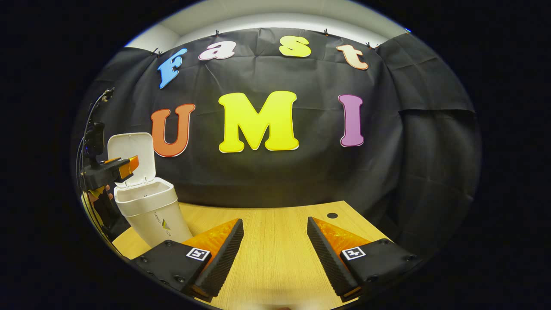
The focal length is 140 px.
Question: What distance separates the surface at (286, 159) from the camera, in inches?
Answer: 24.9

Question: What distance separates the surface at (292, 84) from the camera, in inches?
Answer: 23.5

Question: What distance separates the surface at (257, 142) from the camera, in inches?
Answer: 24.0

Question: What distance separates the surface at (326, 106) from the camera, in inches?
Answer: 24.2

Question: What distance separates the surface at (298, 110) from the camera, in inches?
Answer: 23.8

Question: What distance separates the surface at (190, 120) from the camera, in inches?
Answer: 23.0

